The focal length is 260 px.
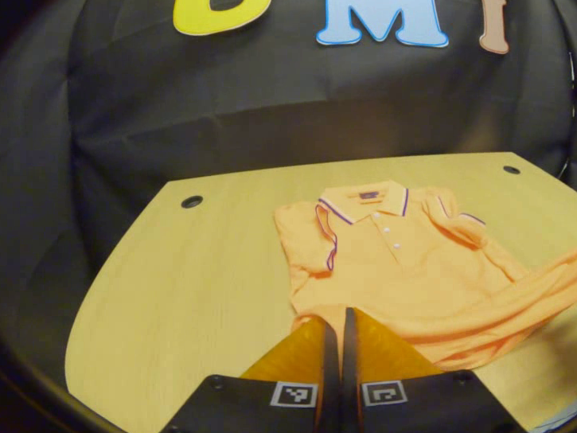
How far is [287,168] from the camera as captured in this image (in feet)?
2.325

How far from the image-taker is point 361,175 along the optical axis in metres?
0.605

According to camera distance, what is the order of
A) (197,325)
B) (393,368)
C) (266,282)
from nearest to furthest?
(393,368) → (197,325) → (266,282)

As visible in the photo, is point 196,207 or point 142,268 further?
point 196,207

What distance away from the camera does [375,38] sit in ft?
1.554

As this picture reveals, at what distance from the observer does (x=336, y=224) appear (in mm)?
440

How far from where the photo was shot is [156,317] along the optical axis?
12.33 inches

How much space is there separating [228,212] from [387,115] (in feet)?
1.657

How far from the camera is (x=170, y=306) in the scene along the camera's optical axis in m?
0.331

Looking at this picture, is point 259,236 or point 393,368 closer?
point 393,368

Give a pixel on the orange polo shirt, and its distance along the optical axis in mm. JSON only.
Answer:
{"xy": [402, 267], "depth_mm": 329}

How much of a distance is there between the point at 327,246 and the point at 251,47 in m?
0.598

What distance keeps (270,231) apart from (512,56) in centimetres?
93.6

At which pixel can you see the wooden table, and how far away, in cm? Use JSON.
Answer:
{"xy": [187, 290], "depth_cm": 35.9}

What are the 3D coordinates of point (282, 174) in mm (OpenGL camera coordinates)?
(-19, 126, -676)

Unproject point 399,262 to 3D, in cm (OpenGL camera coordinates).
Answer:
(15.8, -7.8, -33.8)

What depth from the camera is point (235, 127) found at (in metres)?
0.672

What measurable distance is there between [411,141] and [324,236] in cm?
48.6

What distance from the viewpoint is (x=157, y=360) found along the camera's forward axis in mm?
249
